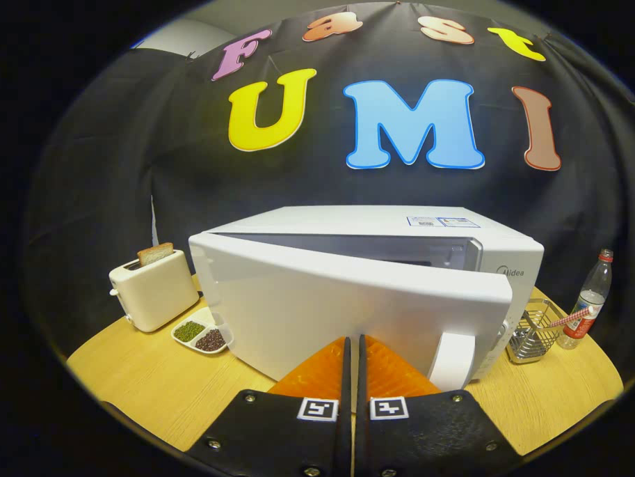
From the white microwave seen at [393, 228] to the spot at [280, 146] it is 0.506m.
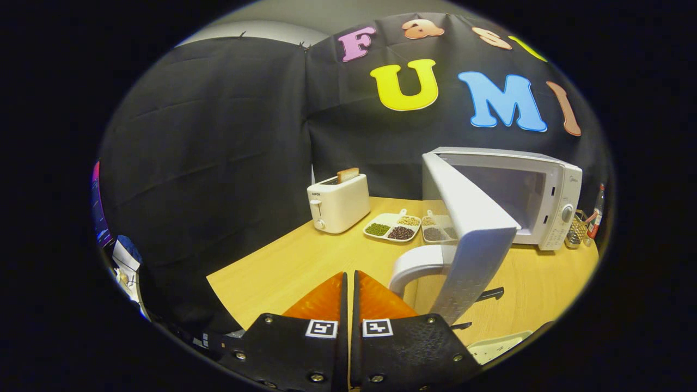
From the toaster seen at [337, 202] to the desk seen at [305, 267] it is 0.217m.
